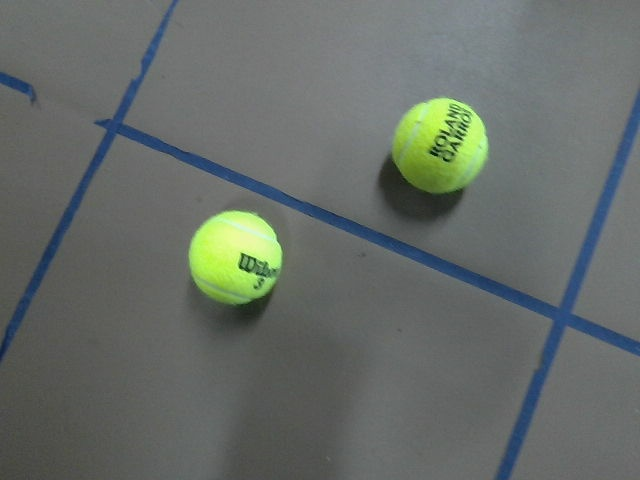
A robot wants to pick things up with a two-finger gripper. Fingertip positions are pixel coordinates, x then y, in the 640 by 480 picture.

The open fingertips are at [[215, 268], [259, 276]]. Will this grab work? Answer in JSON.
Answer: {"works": false, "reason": "too_narrow"}

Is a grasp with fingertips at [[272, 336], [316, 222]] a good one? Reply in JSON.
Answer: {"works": false, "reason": "misses"}

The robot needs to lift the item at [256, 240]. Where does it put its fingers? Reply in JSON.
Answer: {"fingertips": [[217, 315], [260, 203]]}

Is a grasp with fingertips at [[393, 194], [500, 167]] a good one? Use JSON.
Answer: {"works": false, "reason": "slips"}

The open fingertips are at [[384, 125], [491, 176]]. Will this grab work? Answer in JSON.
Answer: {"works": true}

